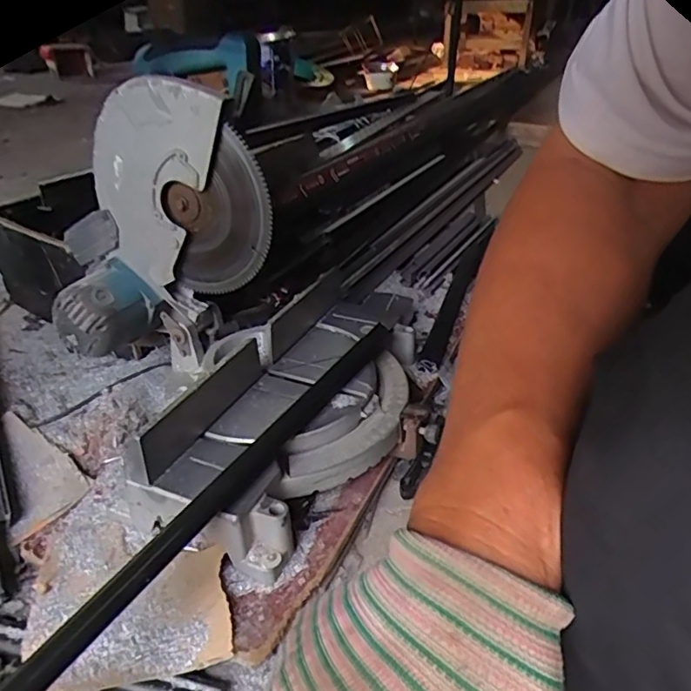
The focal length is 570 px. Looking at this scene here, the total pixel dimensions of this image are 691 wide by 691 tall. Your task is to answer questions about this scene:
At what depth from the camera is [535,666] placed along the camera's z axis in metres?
0.172

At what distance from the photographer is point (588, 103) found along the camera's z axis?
0.932 ft

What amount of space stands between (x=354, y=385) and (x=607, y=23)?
52.3cm

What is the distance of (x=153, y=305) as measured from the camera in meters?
0.762

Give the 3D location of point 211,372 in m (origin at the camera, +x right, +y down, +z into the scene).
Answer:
(-0.157, 0.031, 0.666)

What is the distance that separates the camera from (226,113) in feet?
2.091

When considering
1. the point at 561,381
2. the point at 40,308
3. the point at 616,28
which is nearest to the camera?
the point at 561,381

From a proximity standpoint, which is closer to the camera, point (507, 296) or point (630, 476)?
point (630, 476)

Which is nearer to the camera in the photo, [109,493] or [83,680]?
[83,680]

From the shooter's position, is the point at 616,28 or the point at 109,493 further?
the point at 109,493

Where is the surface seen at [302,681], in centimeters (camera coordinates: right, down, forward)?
(-1.4, 10.7, 18.1)

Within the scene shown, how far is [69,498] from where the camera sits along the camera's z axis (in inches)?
27.45

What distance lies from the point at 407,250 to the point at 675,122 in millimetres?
1081

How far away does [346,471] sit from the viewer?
2.166 ft

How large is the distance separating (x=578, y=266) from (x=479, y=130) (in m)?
2.268

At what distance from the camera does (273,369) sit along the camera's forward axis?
78.7 cm

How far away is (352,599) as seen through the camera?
0.205 metres

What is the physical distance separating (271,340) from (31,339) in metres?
0.547

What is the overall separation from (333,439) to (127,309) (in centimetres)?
31.9

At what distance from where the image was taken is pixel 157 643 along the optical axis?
0.527 metres

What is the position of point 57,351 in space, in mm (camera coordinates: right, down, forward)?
(-509, 10, 1002)

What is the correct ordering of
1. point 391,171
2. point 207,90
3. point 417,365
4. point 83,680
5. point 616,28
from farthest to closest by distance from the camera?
point 391,171, point 417,365, point 207,90, point 83,680, point 616,28

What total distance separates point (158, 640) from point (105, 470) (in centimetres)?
26.3
